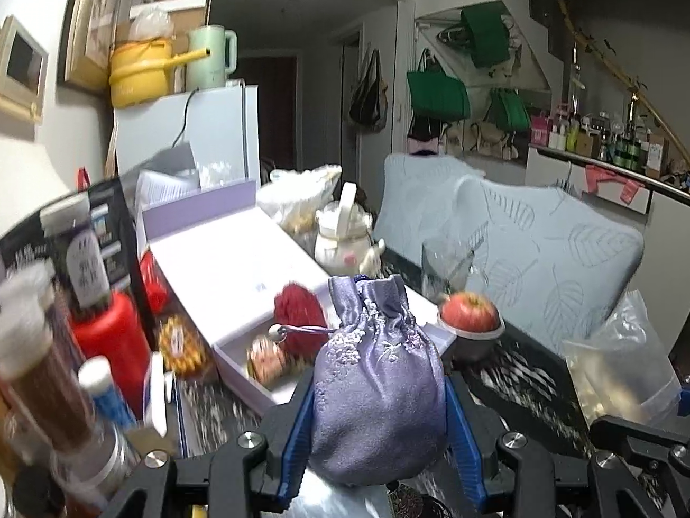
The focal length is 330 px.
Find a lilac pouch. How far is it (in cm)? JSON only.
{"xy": [380, 421], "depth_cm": 9.4}
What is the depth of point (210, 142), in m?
0.886
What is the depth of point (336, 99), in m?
2.873
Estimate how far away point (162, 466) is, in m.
0.060
